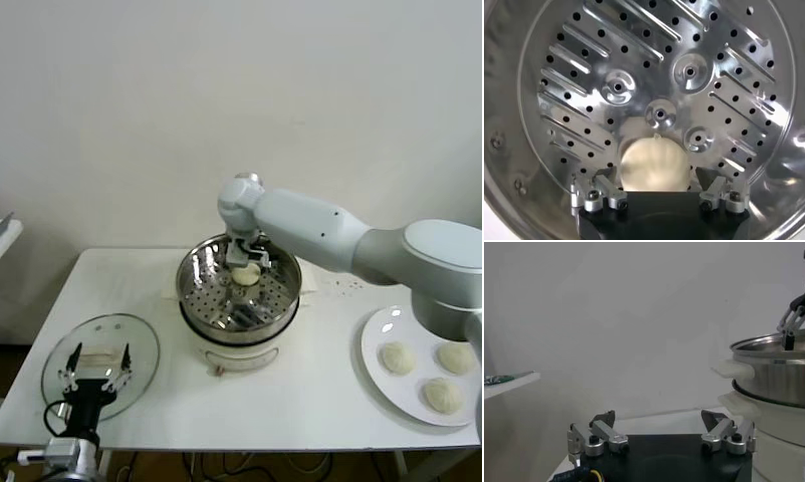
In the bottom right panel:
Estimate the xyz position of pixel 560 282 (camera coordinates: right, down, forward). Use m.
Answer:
(-0.275, -0.263, 0.712)

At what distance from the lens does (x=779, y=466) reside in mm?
306

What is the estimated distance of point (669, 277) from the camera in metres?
0.660

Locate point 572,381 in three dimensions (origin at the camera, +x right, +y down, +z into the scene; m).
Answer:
(-0.253, 0.070, 0.758)

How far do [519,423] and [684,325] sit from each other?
0.708 m

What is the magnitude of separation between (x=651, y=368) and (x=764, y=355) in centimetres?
44.5

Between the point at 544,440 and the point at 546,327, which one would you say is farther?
the point at 544,440

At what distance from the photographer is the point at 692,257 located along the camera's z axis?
0.642 meters

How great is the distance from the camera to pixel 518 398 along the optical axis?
0.801 meters

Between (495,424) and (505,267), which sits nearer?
(505,267)

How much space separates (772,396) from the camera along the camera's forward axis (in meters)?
0.294

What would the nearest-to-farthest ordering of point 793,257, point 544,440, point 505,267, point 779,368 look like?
point 779,368, point 793,257, point 505,267, point 544,440

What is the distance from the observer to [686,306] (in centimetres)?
66.4

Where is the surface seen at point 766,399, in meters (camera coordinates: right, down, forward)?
(0.174, 0.054, 0.304)

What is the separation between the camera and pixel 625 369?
2.374ft

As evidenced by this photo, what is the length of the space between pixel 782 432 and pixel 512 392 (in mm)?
849

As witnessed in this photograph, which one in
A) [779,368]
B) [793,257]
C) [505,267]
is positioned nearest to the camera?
[779,368]

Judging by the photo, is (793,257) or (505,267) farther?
(505,267)

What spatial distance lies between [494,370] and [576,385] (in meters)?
0.324

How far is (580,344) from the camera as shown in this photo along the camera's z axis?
0.734m

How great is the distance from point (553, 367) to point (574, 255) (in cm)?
37.7

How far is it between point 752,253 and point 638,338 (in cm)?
41.4

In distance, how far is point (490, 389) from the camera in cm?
47.9
